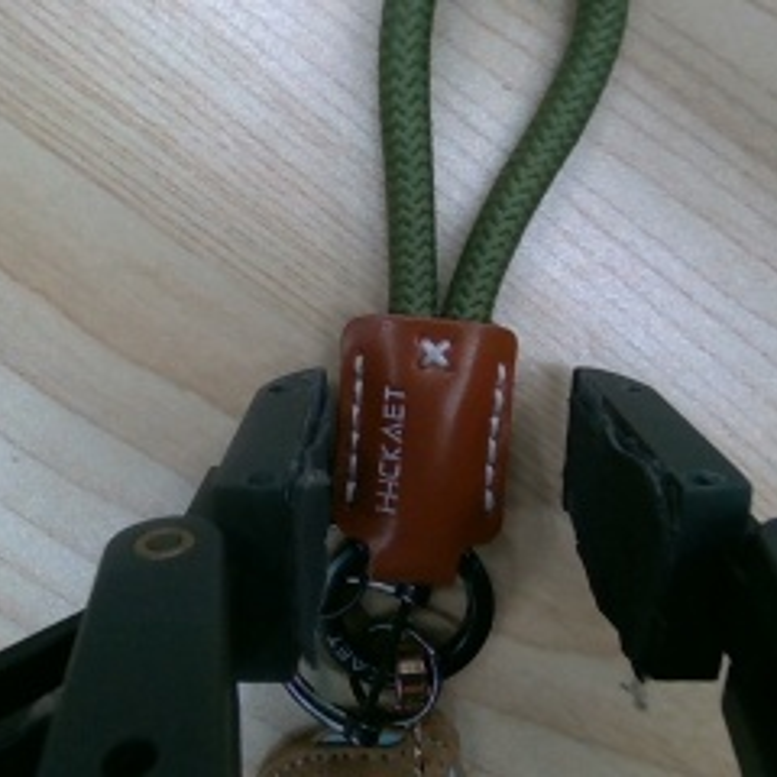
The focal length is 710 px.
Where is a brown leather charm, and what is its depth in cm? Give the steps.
Pixel: (425, 380)
Edges: (412, 580), (431, 321)
Size in pixels = sqrt((431 - 412)^2 + (580 - 321)^2) = 260 px
Real size ≈ 3.7 cm
Depth = focal length * real size / size in pixels = 710 * 3.7 / 260 = 10.1 cm
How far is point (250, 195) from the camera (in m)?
0.105
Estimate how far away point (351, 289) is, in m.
0.107
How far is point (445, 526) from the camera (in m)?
0.100
